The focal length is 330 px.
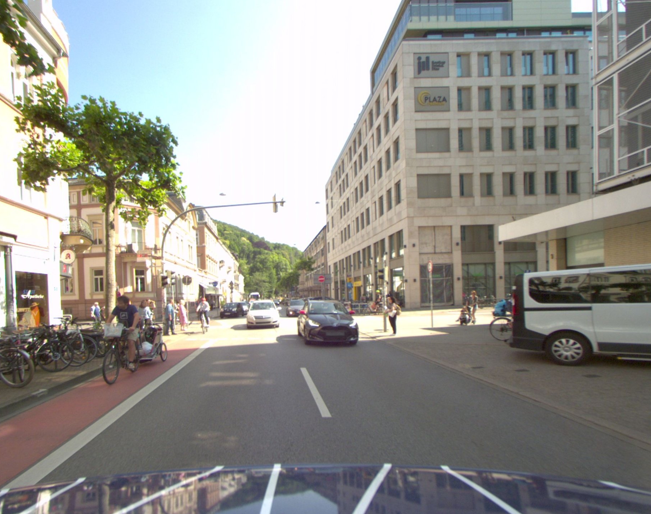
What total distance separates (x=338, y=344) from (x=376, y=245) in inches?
1240

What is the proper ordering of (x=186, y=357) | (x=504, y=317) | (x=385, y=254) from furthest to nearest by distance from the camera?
(x=385, y=254) → (x=504, y=317) → (x=186, y=357)

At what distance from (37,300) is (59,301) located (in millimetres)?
1378

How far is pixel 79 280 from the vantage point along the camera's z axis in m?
25.7

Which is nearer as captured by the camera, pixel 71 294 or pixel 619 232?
pixel 619 232

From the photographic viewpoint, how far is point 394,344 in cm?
1153

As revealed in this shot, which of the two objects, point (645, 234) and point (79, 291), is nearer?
point (645, 234)

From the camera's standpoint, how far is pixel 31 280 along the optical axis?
42.4ft

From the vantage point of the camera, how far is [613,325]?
6.71 meters

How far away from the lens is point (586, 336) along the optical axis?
6.87 metres

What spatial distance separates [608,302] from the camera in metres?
6.82

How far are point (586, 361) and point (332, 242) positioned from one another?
60.8 m

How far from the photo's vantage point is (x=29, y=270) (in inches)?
478

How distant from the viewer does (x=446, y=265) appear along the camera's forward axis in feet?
109

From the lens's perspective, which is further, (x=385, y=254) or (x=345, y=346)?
(x=385, y=254)

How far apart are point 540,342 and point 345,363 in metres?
4.07

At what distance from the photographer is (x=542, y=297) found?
732cm

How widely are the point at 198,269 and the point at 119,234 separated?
18898mm

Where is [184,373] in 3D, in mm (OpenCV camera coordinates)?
(-3321, 2712, 6962)

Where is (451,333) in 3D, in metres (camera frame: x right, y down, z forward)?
(5.08, 3.24, 14.08)

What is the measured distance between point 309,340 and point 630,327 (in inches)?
296

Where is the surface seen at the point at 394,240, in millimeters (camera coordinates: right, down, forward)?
(6992, -1511, 36637)

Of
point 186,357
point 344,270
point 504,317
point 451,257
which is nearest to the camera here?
point 186,357
